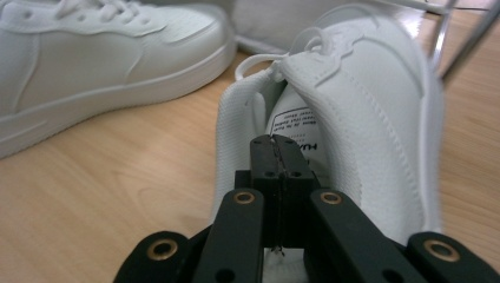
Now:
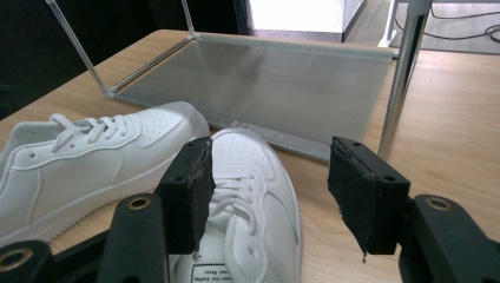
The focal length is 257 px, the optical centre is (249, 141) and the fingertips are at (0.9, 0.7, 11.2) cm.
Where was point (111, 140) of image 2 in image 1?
[129, 26]
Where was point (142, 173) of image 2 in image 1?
[161, 77]
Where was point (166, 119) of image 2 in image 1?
[195, 18]
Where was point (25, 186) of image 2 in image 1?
[14, 57]
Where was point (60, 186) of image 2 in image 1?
[61, 70]
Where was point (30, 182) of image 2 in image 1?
[22, 52]
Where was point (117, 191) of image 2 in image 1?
[128, 94]
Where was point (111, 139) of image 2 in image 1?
[129, 24]
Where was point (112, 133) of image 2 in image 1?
[131, 17]
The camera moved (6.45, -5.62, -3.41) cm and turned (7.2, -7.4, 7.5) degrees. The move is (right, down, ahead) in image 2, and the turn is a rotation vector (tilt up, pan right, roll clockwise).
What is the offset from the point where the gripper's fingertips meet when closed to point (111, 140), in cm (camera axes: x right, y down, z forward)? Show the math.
Same point in image 1: (129, 26)
Lens distortion: small
With the camera's turn undone = (129, 26) rotated by (-7.2, 7.4, -7.5) degrees = (161, 80)
Shift in y = 80 - 140 = -60 px
Pixels from centre = 80 - 141 = -61 px
Depth = (focal length * move down - pixels from centre * move ahead) / shift = (257 * (-5.62) - (-61) * (-3.41)) / (-60) = (-1444.34 - 208.01) / (-60) = -1652.35 / (-60) = 27.5 cm
Right of the camera ~ -14.9 cm
Down from the camera ~ 0.0 cm
From the fingertips = (right, down, depth) - fingertips = (-14.9, 0.0, 27.5) - (0.9, 0.7, 11.2) = (-15.8, -0.7, 16.3) cm
Would closing now pinch that exact spot? no
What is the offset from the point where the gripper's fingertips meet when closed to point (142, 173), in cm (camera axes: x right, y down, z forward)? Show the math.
Same point in image 1: (161, 77)
Lens distortion: small
With the camera's turn undone = (161, 77) rotated by (-7.2, 7.4, -7.5) degrees = (193, 121)
Shift in y = 121 - 173 = -52 px
Pixels from centre = 121 - 141 = -20 px
Depth = (focal length * move down - pixels from centre * move ahead) / shift = (257 * (-5.62) - (-20) * (-3.41)) / (-52) = (-1444.34 - 68.2) / (-52) = -1512.54 / (-52) = 29.1 cm
Right of the camera ~ -12.2 cm
Down from the camera ~ 3.7 cm
From the fingertips = (right, down, depth) - fingertips = (-12.2, 3.7, 29.1) - (0.9, 0.7, 11.2) = (-13.1, 3.0, 17.9) cm
Would closing now pinch that exact spot? no
